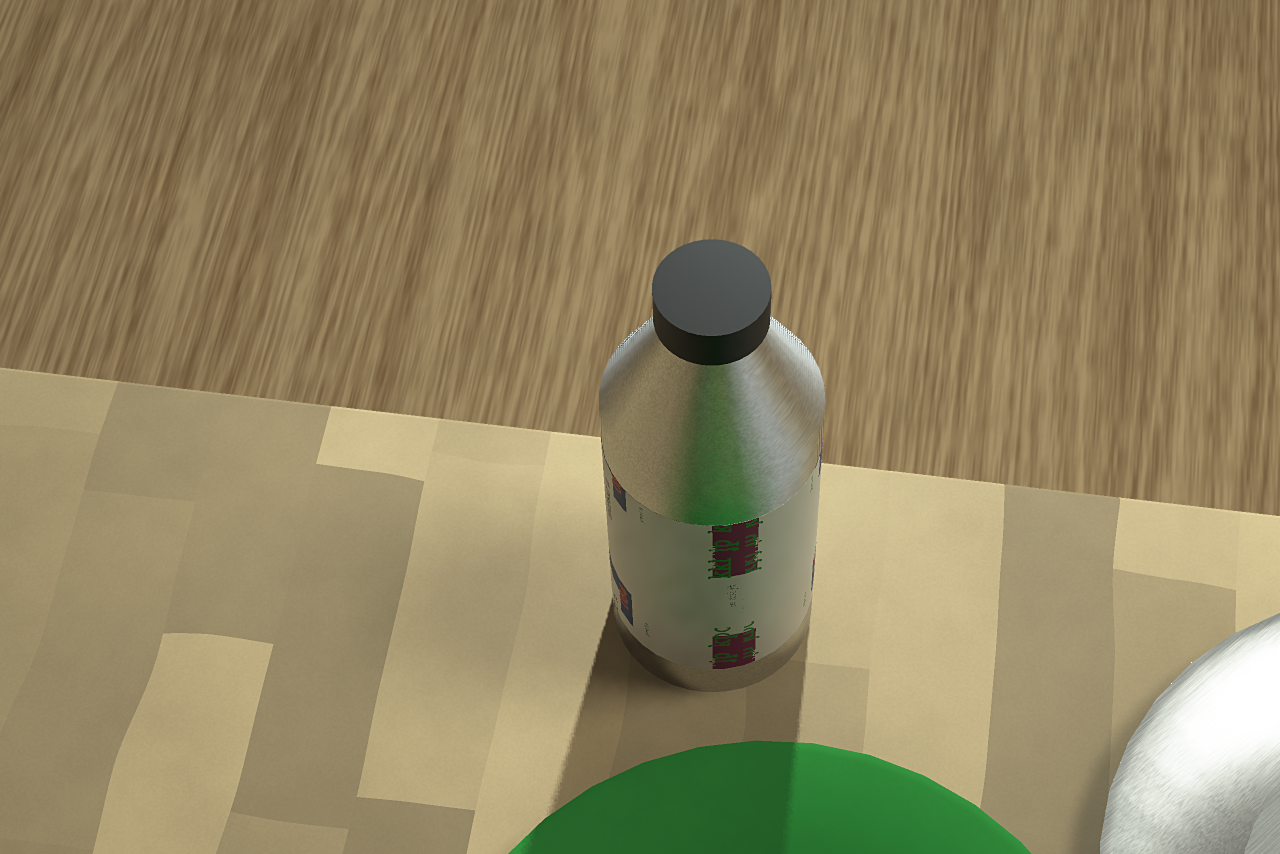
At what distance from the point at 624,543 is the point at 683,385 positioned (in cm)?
7.6

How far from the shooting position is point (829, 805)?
703 millimetres

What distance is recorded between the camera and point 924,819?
69.7 cm

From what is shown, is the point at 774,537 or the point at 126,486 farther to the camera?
the point at 126,486

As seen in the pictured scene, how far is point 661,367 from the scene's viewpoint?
634 millimetres

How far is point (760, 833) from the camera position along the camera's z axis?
704 mm

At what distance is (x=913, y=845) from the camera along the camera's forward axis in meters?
0.697

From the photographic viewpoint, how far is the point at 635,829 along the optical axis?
0.700m

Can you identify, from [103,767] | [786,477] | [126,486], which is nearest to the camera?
[786,477]

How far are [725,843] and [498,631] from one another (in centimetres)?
10.1

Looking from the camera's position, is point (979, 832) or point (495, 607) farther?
point (495, 607)

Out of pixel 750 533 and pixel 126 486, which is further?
pixel 126 486

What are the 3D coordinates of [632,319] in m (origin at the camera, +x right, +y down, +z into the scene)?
(-0.006, -0.081, 1.859)

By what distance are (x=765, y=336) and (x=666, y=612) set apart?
0.112 m

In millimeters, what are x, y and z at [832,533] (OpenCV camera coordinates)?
(60, 33, 770)

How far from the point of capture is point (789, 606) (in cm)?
71.5

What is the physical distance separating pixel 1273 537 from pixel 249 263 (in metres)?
1.246

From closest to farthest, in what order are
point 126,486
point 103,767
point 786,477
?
point 786,477
point 103,767
point 126,486

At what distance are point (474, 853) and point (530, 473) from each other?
130mm

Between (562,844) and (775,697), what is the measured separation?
8.5cm

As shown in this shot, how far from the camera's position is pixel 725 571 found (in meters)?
0.680

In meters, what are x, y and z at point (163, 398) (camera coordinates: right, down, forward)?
(-0.155, -0.009, 0.804)

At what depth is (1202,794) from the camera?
70.8 cm
